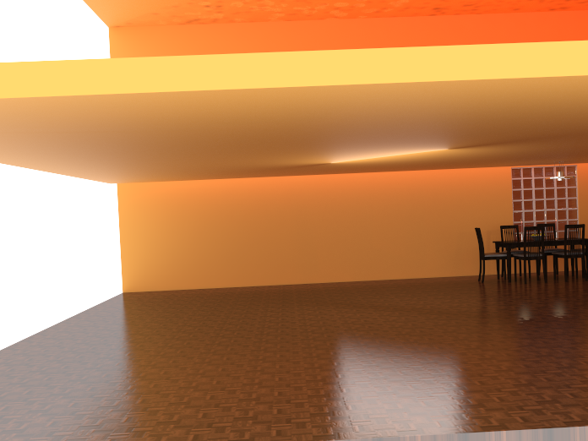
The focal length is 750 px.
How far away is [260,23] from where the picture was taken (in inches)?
472

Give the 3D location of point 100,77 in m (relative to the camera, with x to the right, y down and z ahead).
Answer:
(-0.91, -0.68, 3.59)

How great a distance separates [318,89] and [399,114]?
4.02 feet

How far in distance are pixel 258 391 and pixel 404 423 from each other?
119 cm

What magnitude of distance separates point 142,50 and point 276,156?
519cm

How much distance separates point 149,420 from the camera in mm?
4160

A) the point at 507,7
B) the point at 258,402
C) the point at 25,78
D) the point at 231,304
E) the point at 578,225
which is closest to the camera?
the point at 25,78

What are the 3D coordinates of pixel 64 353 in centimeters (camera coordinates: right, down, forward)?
(-198, 115, 650)

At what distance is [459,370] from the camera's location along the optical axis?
198 inches

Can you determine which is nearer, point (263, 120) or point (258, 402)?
point (258, 402)

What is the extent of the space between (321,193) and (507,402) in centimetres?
803

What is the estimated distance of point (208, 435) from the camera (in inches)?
150

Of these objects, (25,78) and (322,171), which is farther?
(322,171)

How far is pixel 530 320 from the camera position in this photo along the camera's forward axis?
23.1ft

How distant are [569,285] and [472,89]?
6.72 m

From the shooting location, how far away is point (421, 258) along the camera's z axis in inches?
474

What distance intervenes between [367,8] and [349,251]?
3.77 metres

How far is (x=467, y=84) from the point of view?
3.75 m

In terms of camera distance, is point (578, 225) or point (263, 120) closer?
point (263, 120)

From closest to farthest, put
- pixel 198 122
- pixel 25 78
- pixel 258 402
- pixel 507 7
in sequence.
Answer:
pixel 25 78 < pixel 258 402 < pixel 198 122 < pixel 507 7

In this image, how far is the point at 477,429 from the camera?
3.66 meters

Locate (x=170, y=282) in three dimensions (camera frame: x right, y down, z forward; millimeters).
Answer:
(-1972, 992, 11986)

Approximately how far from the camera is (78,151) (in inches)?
248
